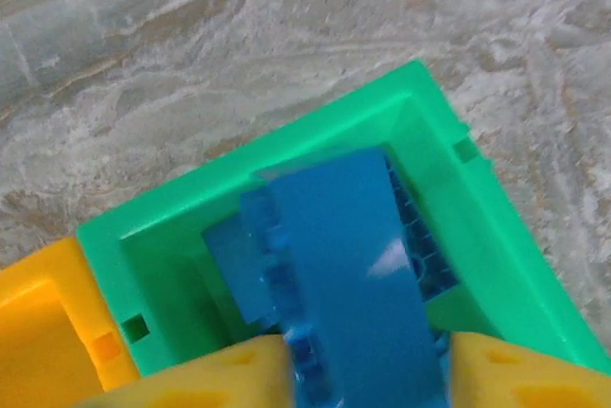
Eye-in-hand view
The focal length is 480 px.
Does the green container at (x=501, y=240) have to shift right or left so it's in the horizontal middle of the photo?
Left.
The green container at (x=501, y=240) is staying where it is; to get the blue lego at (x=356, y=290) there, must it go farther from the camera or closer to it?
Farther.
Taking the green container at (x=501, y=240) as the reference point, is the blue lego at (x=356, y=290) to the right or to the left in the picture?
Left.
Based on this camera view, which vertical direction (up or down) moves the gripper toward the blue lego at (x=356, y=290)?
Up.
